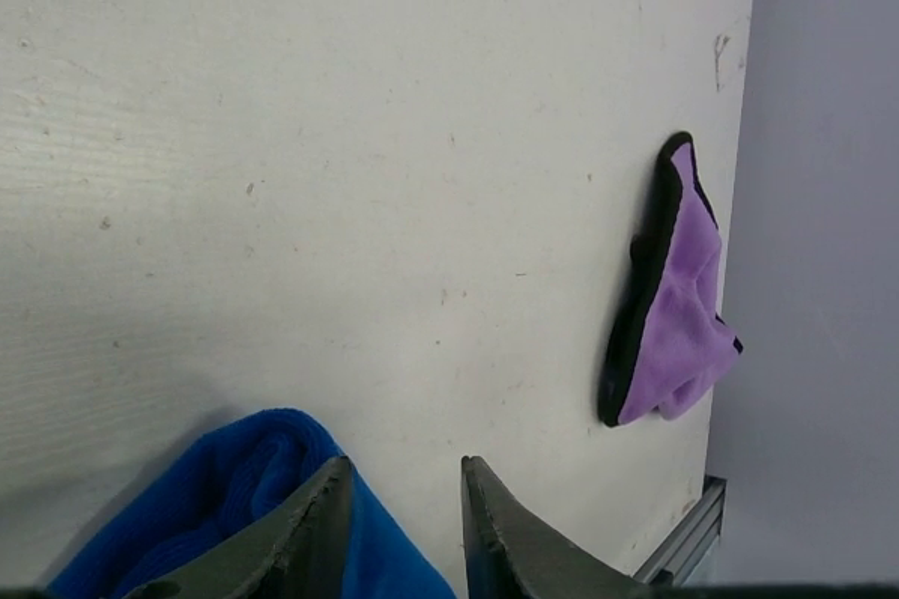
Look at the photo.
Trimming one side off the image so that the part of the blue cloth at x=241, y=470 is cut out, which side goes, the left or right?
left
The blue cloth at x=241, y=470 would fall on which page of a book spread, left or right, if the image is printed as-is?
left
